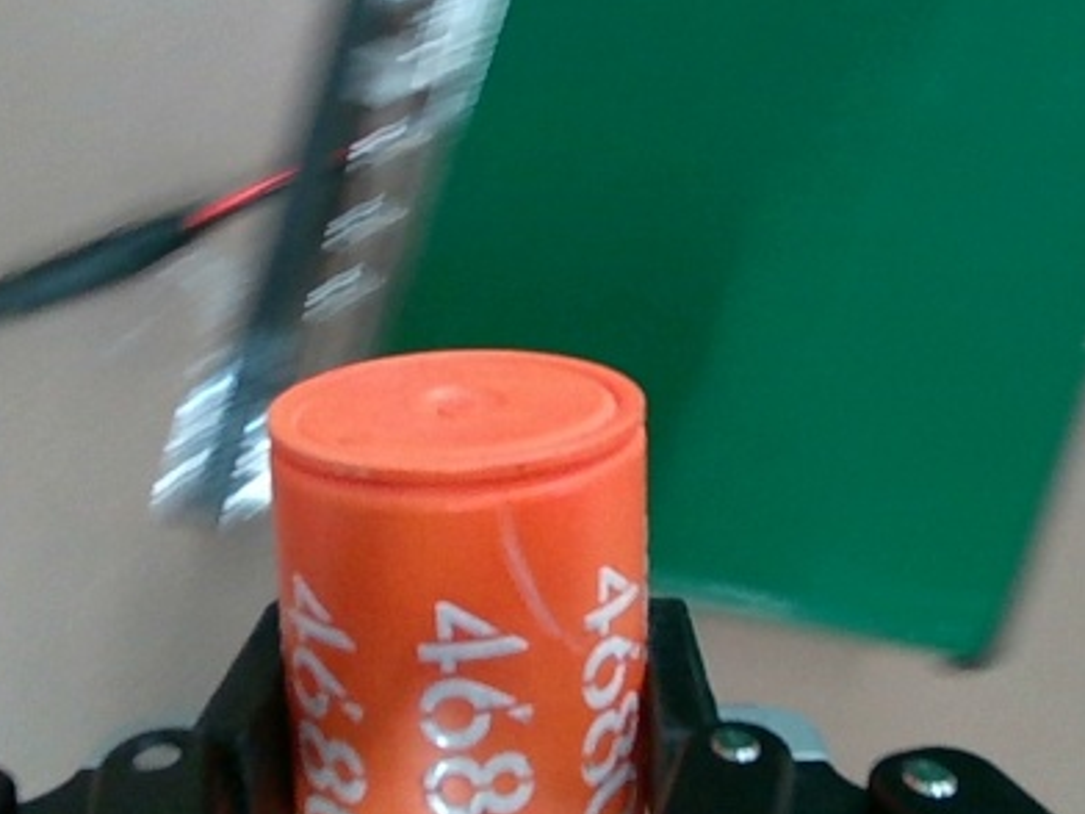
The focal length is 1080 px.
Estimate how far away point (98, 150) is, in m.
0.244
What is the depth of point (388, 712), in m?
0.113
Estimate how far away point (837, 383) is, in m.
0.219
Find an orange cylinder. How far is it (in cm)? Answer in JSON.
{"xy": [460, 494], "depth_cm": 10.8}
